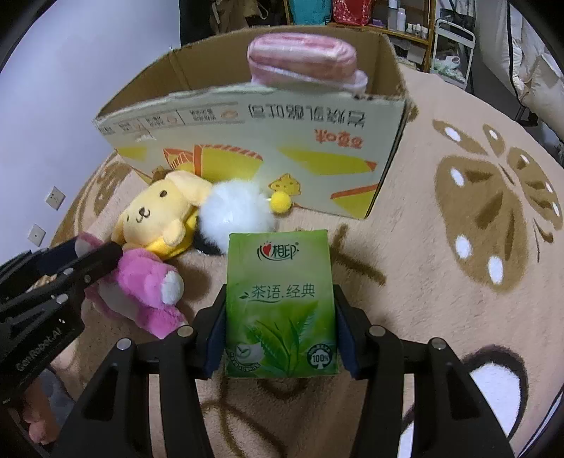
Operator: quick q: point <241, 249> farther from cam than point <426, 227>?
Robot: no
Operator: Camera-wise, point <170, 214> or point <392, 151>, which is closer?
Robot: point <392, 151>
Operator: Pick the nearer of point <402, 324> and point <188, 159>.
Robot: point <402, 324>
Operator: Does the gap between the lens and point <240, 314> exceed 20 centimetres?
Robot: no
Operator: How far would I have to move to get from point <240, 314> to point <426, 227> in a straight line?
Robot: 15.6 centimetres
